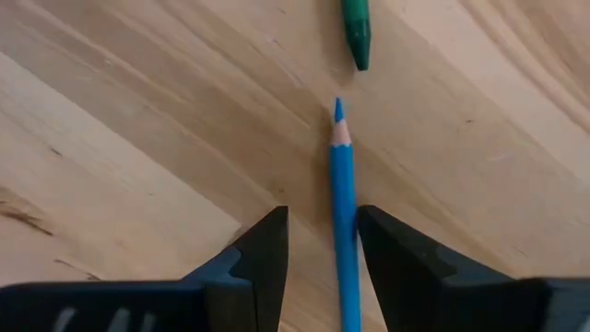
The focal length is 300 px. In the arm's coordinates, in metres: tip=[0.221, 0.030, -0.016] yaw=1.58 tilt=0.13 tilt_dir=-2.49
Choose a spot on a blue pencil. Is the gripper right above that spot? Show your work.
Blue pencil: pixel (344, 212)
Spot straight below the gripper: (329, 217)
Error right in the image: about 0.005 m
Error up in the image: about 0.005 m
Image right, in the arm's axes = (cos(yaw), sin(yaw)) = (cos(1.58), sin(1.58)) = (-0.009, 1.000)
Image up, in the arm's axes = (-sin(yaw), cos(yaw)) = (-1.000, -0.009)
Move = error right * image right + error up * image up = 0.005 * (-0.009, 1.000) + 0.005 * (-1.000, -0.009) = (-0.005, 0.005) m
Goal = tip + move = (0.221, 0.030) + (-0.005, 0.005) = (0.216, 0.035) m
Length of the move = sqrt((-0.005)^2 + 0.005^2) = 0.007 m
Lined up (within 0.02 m)? 0.007 < 0.02, so yes
